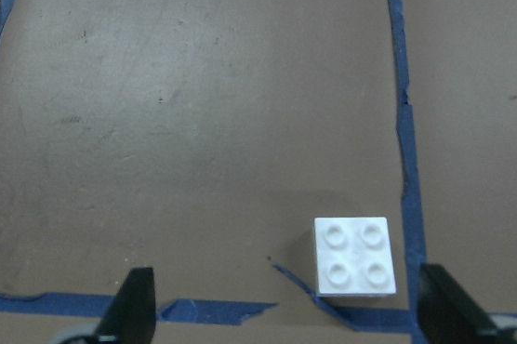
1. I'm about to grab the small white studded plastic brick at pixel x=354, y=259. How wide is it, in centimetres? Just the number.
3.1
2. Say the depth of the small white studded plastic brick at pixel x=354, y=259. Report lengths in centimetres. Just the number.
18.3
